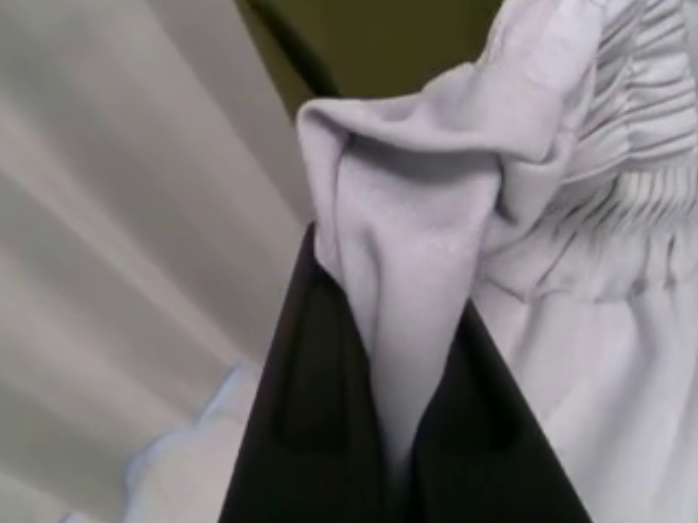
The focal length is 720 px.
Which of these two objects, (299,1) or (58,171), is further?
(58,171)

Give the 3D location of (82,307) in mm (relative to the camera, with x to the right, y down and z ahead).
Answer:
(-439, 77, 1166)

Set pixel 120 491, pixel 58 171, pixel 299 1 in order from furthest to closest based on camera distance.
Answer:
1. pixel 120 491
2. pixel 58 171
3. pixel 299 1

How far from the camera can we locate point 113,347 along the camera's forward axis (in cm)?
124.1

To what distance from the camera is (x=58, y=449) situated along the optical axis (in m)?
1.275

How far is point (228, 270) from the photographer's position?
4.273ft

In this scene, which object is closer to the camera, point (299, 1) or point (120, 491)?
point (299, 1)

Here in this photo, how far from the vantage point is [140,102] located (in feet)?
3.350

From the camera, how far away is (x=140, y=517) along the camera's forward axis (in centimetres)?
138.4

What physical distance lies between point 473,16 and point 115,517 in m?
1.228

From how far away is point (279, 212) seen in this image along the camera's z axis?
4.220 ft

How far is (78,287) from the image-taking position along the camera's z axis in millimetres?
1147

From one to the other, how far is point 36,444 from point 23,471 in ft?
0.172

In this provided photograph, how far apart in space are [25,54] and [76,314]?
0.446 meters

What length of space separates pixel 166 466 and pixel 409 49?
3.747ft

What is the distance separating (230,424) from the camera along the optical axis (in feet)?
4.661

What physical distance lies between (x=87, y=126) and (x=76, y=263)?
9.74 inches

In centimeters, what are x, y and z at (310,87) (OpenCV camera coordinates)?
(-3.0, -14.0, 57.1)

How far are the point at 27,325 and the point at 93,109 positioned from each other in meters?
0.387

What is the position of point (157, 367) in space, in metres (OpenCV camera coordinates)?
(-0.358, 0.199, 1.337)

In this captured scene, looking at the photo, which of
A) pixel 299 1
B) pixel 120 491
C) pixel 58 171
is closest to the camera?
pixel 299 1

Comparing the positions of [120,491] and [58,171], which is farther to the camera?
[120,491]

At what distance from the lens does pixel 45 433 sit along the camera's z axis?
1252 mm
